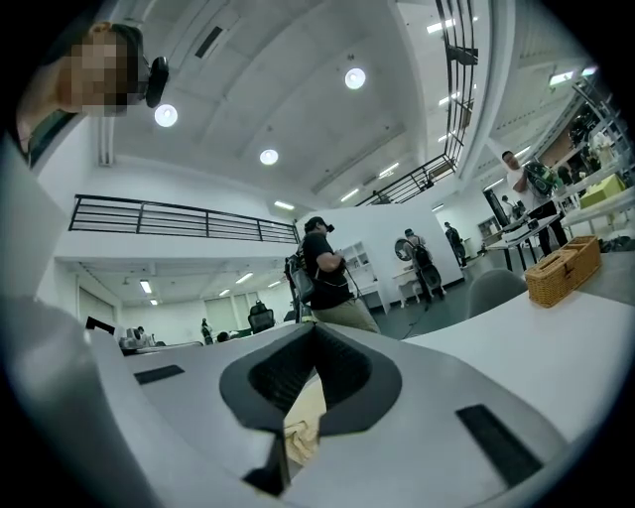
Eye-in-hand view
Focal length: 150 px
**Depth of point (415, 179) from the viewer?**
4.89 m

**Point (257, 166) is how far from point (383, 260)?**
5.53 m

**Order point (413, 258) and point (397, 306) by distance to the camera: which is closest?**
point (413, 258)

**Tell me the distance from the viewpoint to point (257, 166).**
5.12 m

